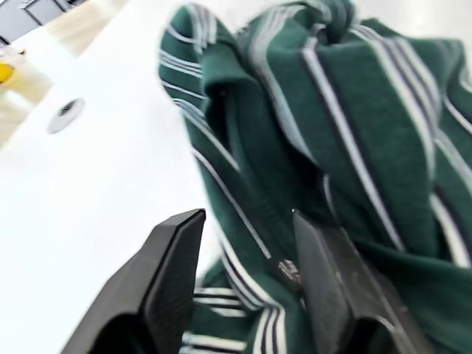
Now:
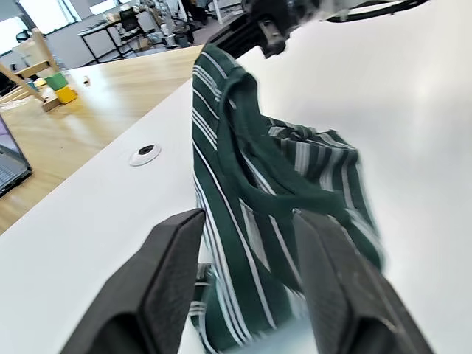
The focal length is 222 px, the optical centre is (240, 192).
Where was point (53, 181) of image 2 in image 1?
out of view
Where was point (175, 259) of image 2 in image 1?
on the gripper
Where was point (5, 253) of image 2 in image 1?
out of view
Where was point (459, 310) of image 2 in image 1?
out of view
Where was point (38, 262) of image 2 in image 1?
out of view
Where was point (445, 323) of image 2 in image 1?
out of view
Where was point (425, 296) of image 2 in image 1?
out of view
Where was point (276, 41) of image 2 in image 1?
out of view
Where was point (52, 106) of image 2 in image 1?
out of view
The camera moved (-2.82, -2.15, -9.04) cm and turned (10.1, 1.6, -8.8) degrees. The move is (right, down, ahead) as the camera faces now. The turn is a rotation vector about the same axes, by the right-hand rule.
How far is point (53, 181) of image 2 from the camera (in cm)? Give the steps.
In image 1: out of view, so can't triangulate
Depth by eye ≈ 40.2 cm
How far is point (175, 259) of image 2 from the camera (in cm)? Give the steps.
In image 1: it moves with the camera, so can't triangulate
Depth by eye ≈ 6.9 cm
